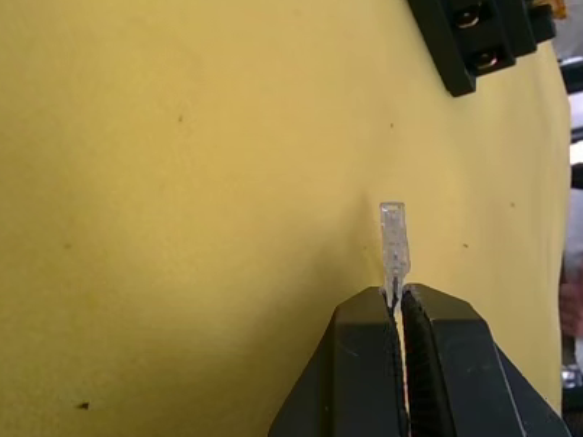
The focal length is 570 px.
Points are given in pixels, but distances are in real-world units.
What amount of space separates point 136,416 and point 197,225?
27mm

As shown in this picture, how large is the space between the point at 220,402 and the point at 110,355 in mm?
18

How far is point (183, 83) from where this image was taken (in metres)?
0.09

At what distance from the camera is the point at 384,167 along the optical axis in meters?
0.14

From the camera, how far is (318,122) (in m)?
0.11

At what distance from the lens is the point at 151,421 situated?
67 mm

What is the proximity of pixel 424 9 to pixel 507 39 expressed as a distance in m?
0.03

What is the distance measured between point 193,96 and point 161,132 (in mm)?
10

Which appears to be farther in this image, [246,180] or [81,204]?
[246,180]

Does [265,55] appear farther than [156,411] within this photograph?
Yes

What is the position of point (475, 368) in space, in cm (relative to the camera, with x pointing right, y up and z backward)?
(2.2, -1.8, -6.7)

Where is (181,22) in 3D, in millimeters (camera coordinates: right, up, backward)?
(-16, 29, -89)

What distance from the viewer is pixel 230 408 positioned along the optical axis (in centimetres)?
7.7

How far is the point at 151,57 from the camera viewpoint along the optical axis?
82 mm

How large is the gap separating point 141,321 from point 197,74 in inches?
1.56

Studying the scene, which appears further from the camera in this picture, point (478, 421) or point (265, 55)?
point (265, 55)

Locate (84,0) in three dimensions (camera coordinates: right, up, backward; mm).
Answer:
(-26, 27, -75)

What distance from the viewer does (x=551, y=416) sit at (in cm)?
6.3

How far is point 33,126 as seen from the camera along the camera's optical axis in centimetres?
6.5

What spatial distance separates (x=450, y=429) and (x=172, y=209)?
45mm

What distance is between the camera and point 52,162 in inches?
2.60
